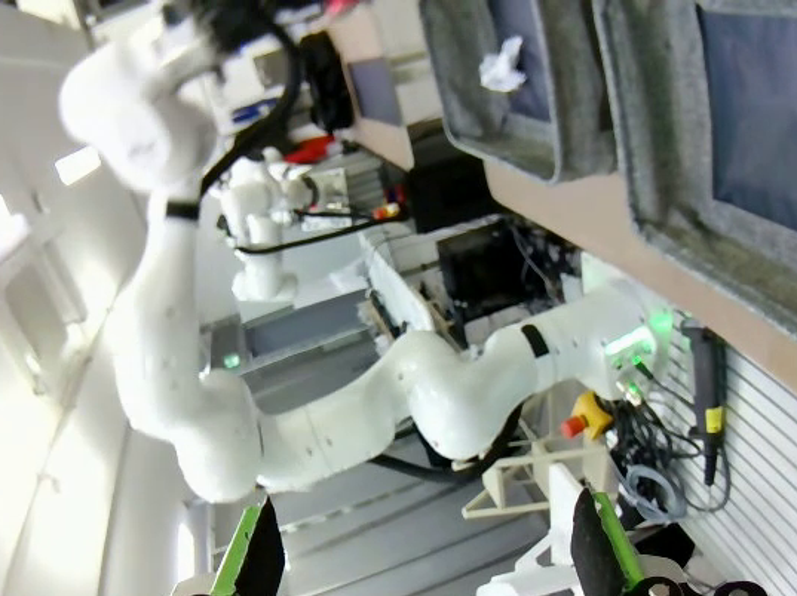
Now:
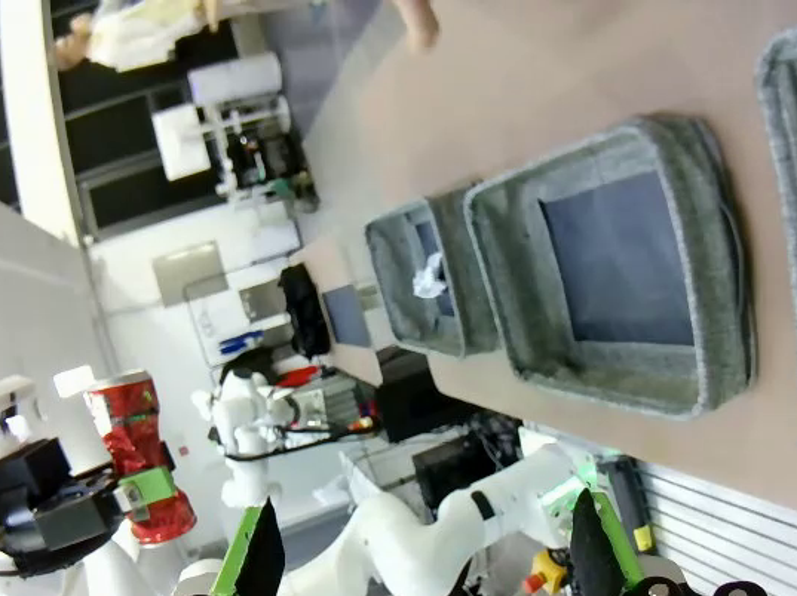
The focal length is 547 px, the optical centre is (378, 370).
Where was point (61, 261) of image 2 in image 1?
[61, 47]
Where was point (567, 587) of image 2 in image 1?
[609, 435]
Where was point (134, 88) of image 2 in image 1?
out of view
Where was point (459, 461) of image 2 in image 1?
[485, 250]
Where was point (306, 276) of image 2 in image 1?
[329, 44]
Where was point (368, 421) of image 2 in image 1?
[395, 208]
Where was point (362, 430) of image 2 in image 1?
[388, 219]
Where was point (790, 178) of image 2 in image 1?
out of view
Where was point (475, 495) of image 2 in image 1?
[527, 330]
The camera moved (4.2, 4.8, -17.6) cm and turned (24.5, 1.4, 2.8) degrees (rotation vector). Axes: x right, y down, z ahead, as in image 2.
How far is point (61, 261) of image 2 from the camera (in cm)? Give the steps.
Match in image 1: (61, 47)
Lens distortion: too large to triangulate
Depth by eye ≈ 446.2 cm
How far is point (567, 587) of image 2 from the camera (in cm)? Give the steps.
Match in image 1: (609, 435)
Lens distortion: too large to triangulate
Depth by eye ≈ 107.0 cm
